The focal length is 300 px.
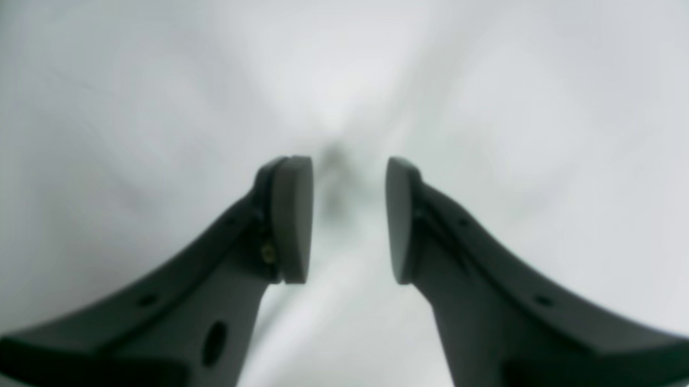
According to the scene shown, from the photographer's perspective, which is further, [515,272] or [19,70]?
[19,70]

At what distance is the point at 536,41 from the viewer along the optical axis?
0.228m

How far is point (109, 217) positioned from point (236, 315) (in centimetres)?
18.7

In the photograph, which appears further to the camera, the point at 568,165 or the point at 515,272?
the point at 568,165

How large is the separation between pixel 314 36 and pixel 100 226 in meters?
0.204

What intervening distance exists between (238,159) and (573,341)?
0.699ft

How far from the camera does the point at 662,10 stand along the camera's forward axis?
0.756 feet

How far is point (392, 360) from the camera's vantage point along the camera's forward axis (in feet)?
0.670

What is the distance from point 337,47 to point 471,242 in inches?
7.86

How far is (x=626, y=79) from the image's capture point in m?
0.225

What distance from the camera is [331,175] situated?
0.220m

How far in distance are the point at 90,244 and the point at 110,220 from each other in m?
0.021

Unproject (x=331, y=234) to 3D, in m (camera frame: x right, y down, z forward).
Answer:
(-0.009, 0.029, 0.216)

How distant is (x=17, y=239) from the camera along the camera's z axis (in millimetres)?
206

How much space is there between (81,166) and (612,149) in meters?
0.385

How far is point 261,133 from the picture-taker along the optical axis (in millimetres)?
223

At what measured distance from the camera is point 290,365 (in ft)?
0.668

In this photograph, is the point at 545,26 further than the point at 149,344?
Yes

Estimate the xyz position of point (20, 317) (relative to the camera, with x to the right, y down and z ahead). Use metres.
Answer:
(-0.218, 0.083, 0.199)

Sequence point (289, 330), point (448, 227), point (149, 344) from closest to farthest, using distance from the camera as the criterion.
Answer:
point (149, 344) < point (448, 227) < point (289, 330)

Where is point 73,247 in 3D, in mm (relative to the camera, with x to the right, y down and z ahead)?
(-186, 37, 206)

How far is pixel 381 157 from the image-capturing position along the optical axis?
22.2 cm

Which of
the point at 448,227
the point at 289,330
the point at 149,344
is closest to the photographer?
the point at 149,344
